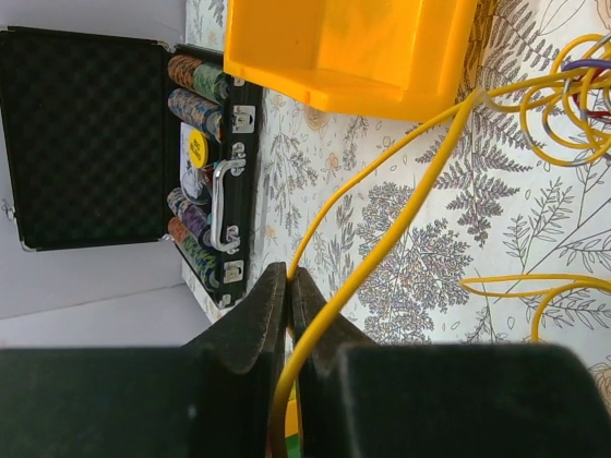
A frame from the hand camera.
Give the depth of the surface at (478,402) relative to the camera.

32 millimeters.

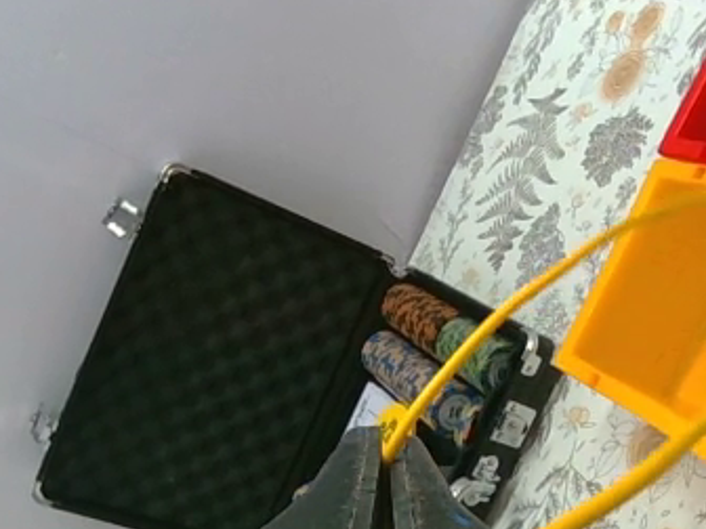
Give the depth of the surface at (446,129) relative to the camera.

765 millimeters.

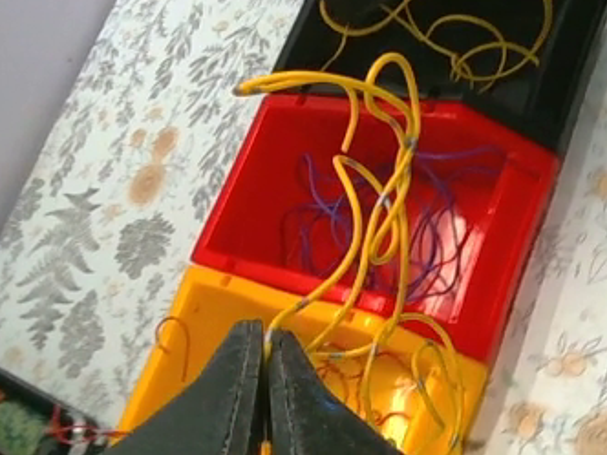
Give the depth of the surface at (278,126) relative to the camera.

464 millimeters.

